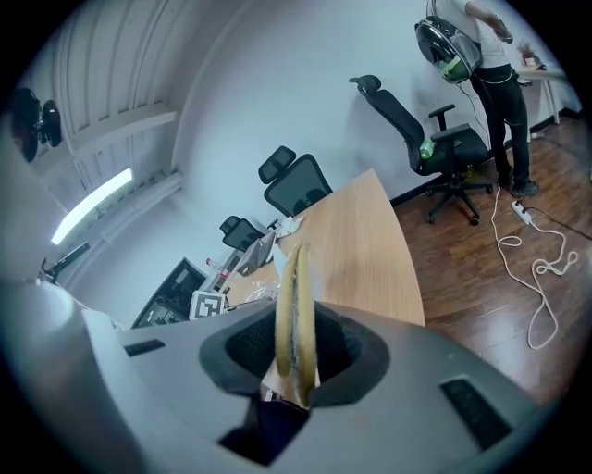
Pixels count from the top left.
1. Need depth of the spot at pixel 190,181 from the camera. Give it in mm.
~2093 millimeters
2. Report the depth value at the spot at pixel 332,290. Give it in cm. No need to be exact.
~29 centimeters
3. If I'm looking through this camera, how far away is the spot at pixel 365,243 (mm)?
~312 millimeters
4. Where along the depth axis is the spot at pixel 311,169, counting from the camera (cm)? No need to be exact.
~108 centimeters
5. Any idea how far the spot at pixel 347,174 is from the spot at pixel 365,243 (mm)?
~1280 millimeters
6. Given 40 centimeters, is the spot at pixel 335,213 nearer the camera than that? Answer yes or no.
no
